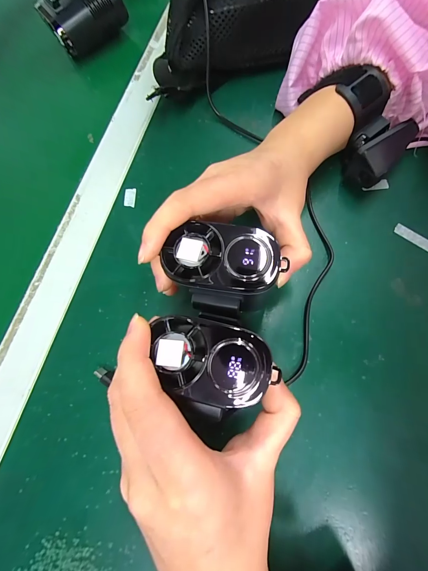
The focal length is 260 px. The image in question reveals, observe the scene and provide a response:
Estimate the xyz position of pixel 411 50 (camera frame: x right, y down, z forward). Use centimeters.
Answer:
(14.5, -17.2, 16.7)

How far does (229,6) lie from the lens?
223 mm

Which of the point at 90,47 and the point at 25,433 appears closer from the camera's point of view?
the point at 25,433

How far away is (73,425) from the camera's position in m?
0.212

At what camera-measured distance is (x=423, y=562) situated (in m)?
0.167

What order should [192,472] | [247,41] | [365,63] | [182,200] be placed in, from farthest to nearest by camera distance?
[247,41] → [365,63] → [182,200] → [192,472]

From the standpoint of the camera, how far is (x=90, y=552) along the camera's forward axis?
0.628ft

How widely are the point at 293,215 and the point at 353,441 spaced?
169 millimetres

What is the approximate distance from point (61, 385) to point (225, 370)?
0.156 meters

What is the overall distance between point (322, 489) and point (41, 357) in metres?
0.233

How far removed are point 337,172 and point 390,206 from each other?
0.058 m

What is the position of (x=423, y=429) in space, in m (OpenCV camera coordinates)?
(0.156, 0.106, 0.188)

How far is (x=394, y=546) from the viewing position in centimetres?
17.2

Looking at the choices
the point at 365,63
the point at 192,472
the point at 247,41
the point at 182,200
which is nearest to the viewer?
the point at 192,472

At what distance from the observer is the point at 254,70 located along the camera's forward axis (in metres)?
0.271

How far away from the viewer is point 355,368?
194mm

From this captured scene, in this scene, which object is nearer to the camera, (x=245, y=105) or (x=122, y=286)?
(x=122, y=286)

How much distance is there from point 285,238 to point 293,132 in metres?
0.088

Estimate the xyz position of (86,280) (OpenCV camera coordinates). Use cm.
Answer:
(-10.5, -0.6, 23.5)

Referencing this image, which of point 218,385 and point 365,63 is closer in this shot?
point 218,385

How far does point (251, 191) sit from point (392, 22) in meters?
0.168

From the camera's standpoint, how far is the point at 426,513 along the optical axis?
0.177 metres

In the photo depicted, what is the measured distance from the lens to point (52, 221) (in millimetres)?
1140
